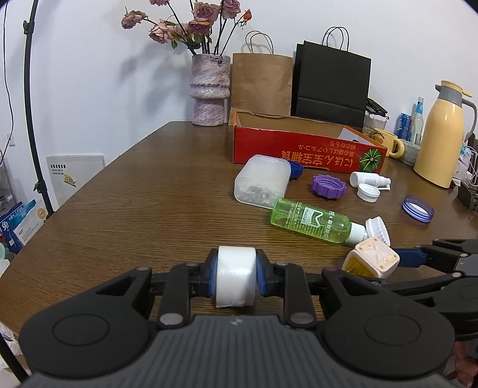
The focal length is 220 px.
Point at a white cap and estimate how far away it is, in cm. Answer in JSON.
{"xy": [367, 193], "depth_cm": 31.9}
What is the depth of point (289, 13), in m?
0.58
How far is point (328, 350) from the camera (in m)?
0.04
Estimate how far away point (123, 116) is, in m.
0.79
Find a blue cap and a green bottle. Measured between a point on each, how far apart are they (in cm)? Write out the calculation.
Blue cap: pixel (299, 169), depth ≈ 36.1 cm
Green bottle: pixel (317, 223), depth ≈ 21.8 cm
Difference across the image ≈ 7.8 cm
Depth difference = 36.1 − 21.8 = 14.3 cm
Distance = √(difference across the image² + depth difference²) = √(7.8² + 14.3²) = 16.3 cm
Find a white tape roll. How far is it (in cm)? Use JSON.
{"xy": [236, 261], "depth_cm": 12.9}
